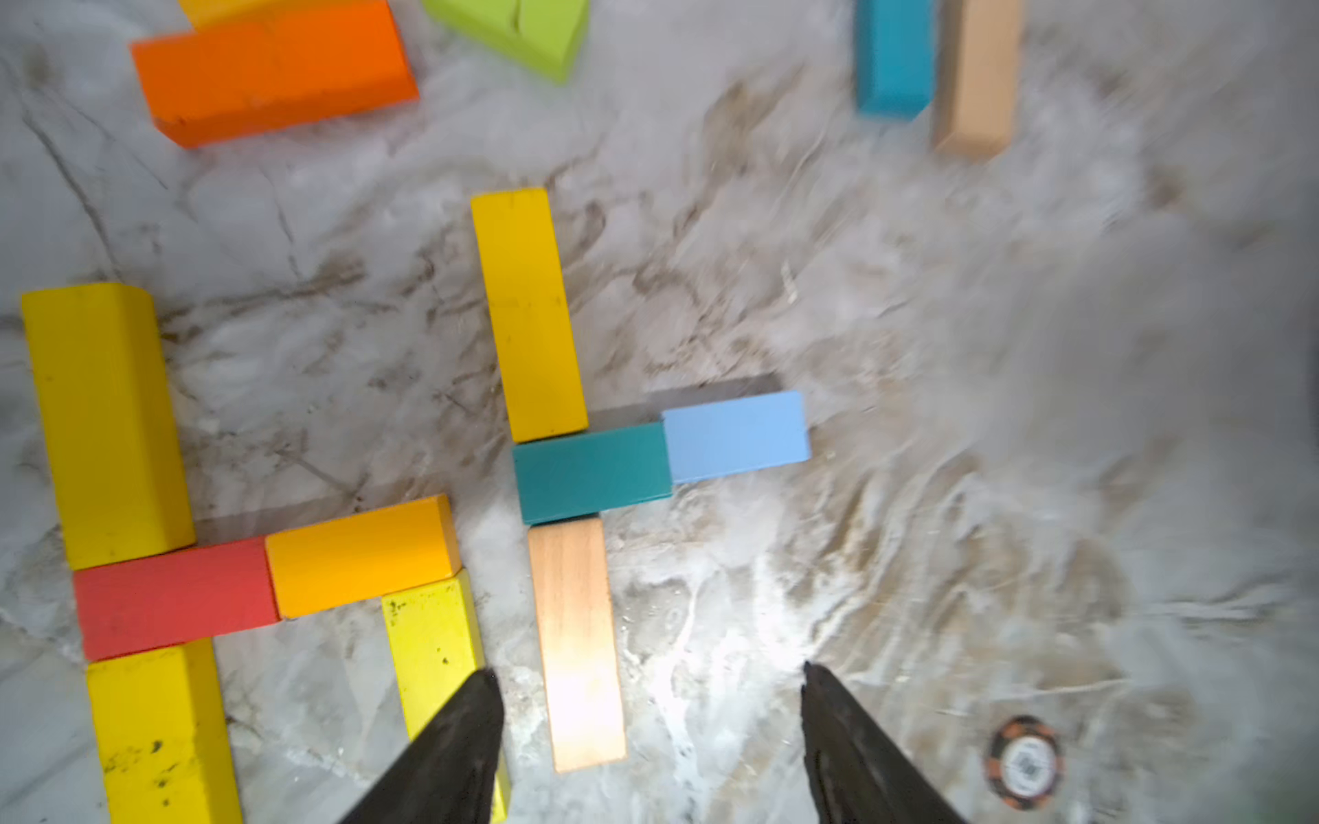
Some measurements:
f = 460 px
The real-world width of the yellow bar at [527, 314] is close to 1.2 inches.
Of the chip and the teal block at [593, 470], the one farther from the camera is the chip.
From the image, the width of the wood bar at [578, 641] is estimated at 1.1 inches.
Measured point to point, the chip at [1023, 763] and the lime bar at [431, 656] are 10.8 inches apart.
